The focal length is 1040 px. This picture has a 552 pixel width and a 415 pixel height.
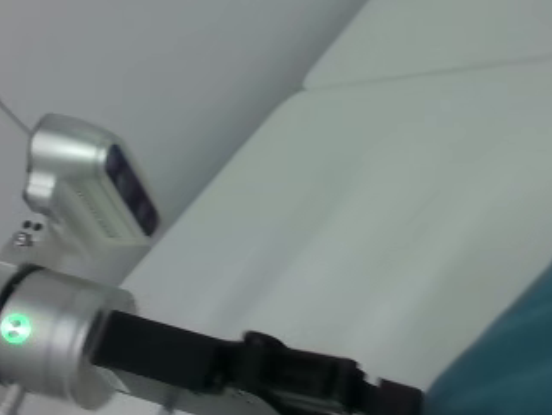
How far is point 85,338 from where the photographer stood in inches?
19.63

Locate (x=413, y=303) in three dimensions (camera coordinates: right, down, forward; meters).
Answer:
(0.079, 0.056, 0.603)

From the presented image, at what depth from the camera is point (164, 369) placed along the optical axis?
47.7 cm

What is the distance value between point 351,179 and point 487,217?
17.7 centimetres

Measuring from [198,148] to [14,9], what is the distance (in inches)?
8.59

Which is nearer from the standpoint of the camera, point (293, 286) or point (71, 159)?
point (71, 159)

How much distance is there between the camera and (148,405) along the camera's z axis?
742 millimetres

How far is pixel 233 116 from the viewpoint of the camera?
104.3 cm

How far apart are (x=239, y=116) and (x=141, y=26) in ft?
0.435

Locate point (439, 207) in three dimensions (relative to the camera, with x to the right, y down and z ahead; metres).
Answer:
(0.104, 0.000, 0.660)

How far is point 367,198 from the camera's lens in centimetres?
73.7

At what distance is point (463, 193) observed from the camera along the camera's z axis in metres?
0.652

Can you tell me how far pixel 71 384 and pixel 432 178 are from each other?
29.7 centimetres

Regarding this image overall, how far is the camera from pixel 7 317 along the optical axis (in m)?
0.510

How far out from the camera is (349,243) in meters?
0.705

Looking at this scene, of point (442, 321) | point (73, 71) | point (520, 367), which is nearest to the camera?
point (520, 367)

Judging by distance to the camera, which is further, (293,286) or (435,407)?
(293,286)

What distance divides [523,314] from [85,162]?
0.771 ft

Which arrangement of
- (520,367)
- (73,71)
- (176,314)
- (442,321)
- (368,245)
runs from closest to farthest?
(520,367), (442,321), (368,245), (176,314), (73,71)

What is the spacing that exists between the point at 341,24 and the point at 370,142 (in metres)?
0.311

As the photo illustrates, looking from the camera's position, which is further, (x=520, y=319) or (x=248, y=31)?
(x=248, y=31)

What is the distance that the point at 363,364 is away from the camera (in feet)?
1.950

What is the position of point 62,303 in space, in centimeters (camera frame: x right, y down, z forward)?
(-10.3, 4.6, 51.0)
